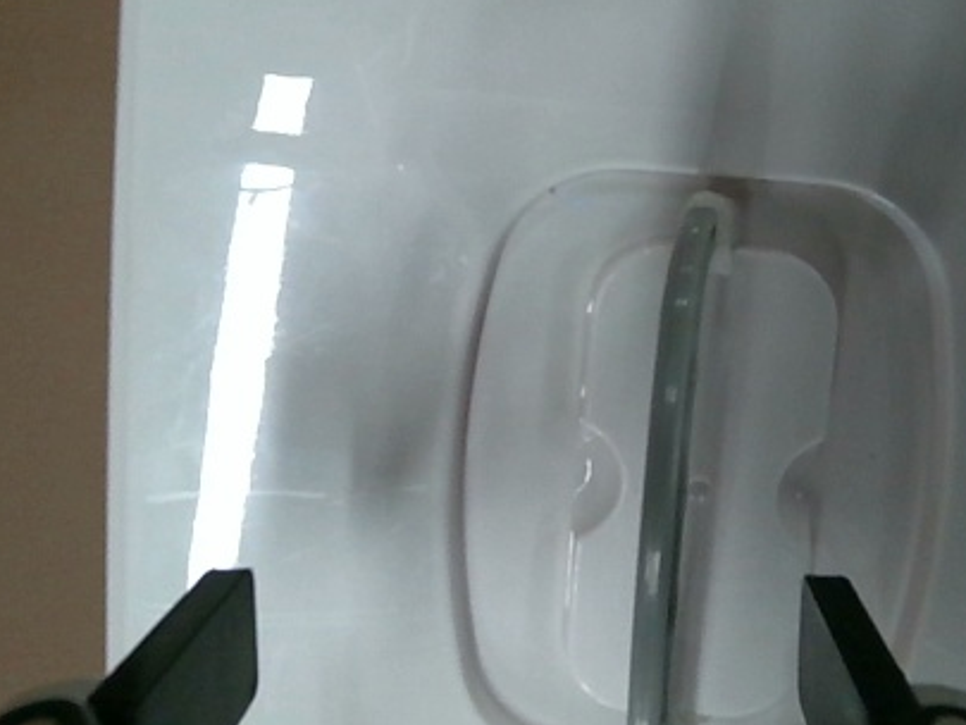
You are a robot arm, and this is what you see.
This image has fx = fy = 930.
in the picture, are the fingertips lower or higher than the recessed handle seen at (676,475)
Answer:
In the picture, the fingertips appear lower than the recessed handle seen at (676,475).
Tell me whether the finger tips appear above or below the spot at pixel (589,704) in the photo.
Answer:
In the photo, the finger tips are above the spot at pixel (589,704).
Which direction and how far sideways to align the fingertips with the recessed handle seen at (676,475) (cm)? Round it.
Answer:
About 3 cm right.
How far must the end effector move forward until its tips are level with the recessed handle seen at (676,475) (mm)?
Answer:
35 mm from the fingertips.
